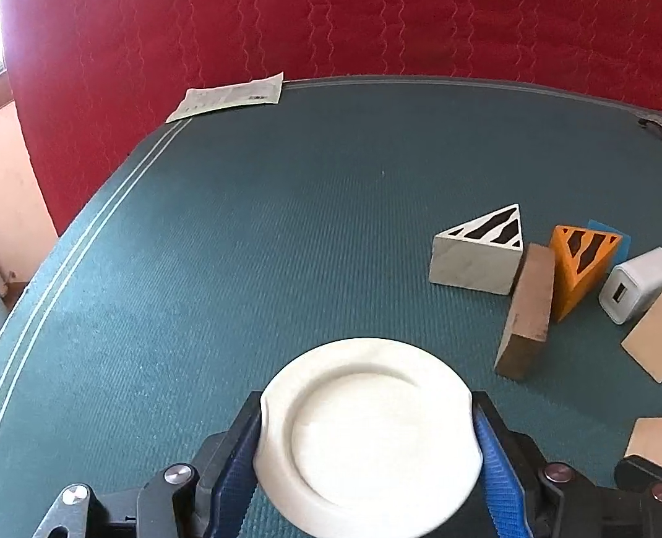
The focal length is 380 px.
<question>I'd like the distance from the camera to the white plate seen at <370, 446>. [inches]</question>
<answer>3.9 inches</answer>
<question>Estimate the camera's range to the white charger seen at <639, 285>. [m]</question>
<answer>0.136 metres</answer>
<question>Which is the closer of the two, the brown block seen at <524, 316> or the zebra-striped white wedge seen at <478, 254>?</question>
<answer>the brown block</answer>
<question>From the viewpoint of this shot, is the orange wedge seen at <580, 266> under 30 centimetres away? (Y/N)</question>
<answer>Y</answer>
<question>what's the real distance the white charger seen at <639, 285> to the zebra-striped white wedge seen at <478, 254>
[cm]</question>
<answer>8.2 centimetres</answer>
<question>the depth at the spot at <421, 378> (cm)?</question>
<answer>11.1 centimetres</answer>
